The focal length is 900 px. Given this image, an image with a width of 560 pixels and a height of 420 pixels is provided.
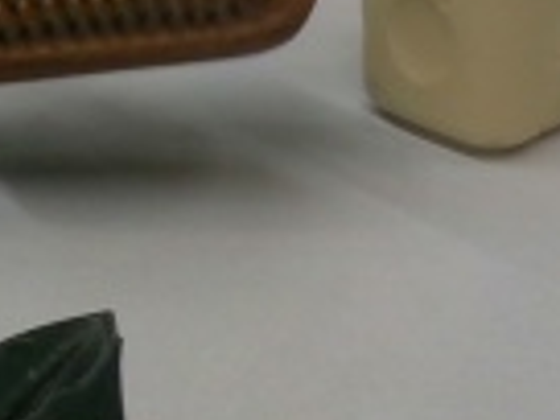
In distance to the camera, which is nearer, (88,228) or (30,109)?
(88,228)

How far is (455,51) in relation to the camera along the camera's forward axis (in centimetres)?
32.8

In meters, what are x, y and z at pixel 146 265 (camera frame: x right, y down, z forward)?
(-0.041, 0.018, 0.291)

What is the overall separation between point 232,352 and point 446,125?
0.141 meters

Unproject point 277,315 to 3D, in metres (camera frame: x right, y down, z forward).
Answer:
(0.000, 0.031, 0.264)

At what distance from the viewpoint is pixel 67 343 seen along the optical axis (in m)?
0.088

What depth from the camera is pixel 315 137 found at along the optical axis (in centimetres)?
36.5

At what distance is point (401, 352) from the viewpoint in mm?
247

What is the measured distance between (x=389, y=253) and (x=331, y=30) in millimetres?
208

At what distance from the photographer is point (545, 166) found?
1.104ft

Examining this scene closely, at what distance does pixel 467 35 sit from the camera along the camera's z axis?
0.321 m

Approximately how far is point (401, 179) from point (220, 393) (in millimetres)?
128

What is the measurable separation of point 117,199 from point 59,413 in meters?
0.252

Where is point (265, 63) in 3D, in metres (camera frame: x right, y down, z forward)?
(-0.005, -0.068, 0.436)

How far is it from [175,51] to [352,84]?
0.437ft

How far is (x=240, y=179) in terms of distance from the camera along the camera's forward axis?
33.9 centimetres

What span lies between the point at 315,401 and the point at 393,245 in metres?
0.079

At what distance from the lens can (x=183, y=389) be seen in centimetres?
24.0

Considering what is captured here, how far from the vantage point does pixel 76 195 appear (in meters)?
0.334

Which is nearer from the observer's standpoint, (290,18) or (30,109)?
(290,18)
